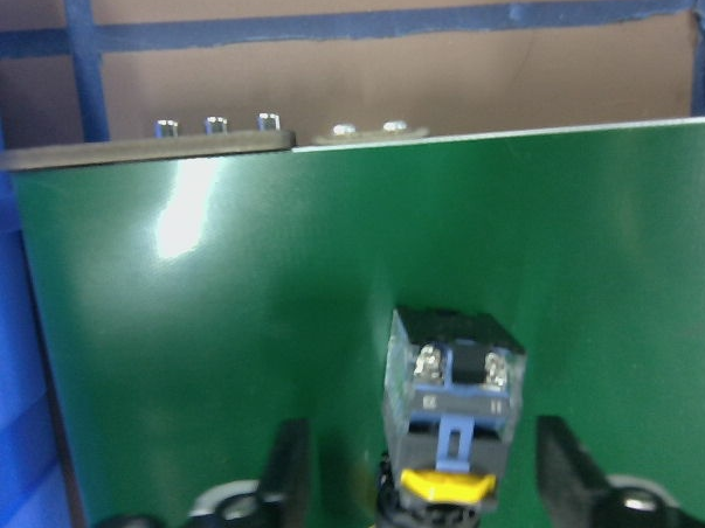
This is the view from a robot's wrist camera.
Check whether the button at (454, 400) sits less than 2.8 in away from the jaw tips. yes
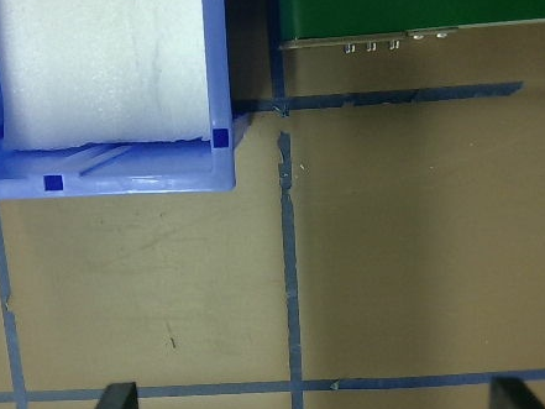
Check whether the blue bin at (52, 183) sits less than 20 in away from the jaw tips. yes
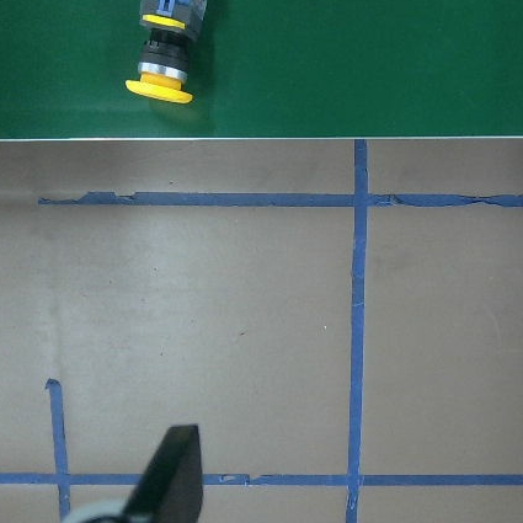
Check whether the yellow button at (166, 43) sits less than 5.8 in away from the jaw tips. no
